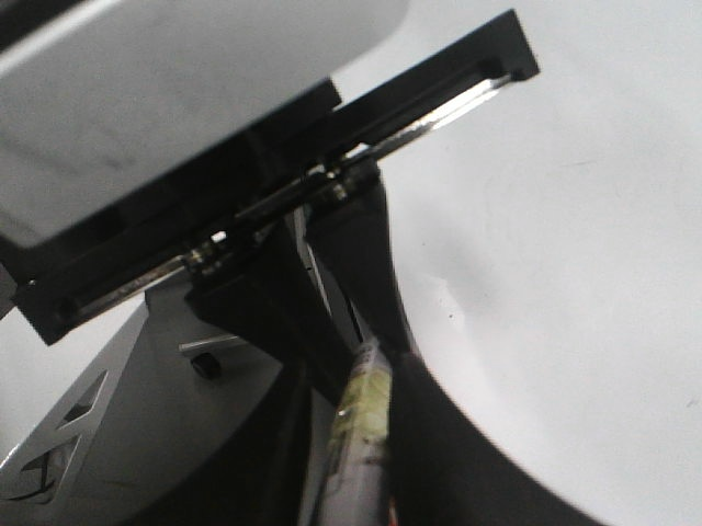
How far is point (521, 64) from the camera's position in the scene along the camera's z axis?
0.463 ft

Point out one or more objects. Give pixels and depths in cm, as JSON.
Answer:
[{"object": "marker", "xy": [357, 439], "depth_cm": 10.5}]

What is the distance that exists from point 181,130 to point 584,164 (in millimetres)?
295

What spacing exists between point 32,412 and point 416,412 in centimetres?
43.4

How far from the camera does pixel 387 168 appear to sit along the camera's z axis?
351 millimetres

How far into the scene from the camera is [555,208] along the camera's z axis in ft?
1.004

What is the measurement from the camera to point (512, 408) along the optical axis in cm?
25.8

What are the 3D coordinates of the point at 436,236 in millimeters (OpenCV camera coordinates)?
(48, -9, 317)

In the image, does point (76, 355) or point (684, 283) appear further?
point (76, 355)

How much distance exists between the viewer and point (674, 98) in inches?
12.44

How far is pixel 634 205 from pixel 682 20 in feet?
0.471

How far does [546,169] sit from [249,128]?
9.50 inches

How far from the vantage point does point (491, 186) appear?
325 mm

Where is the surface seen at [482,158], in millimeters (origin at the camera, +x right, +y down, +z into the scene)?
(79, -58, 337)

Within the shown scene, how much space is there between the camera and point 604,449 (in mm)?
238

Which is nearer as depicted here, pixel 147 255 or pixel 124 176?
pixel 124 176

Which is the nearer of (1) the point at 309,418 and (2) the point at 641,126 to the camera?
(1) the point at 309,418

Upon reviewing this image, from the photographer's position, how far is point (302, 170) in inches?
5.29
